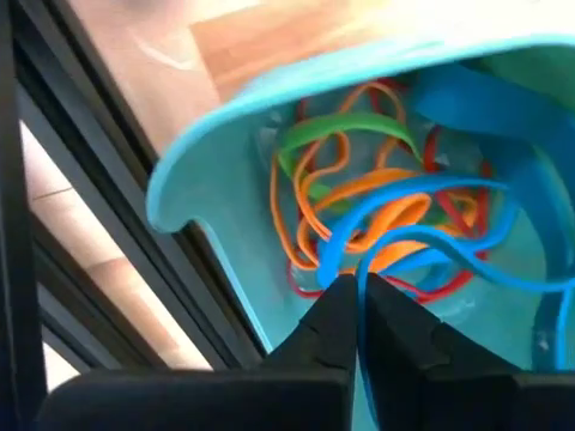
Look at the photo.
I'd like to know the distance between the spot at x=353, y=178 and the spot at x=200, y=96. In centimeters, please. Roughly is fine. Roughly 6 cm in a straight line.
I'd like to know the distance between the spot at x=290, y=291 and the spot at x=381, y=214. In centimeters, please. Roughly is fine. Roughly 5 cm in a straight line.
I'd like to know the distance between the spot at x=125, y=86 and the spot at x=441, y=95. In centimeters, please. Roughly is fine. Roughly 10 cm in a straight line.
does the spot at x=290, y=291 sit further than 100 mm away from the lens yes
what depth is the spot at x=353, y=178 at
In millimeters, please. Somewhere near 134 mm.
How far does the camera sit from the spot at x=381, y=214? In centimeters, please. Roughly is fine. About 13 cm.
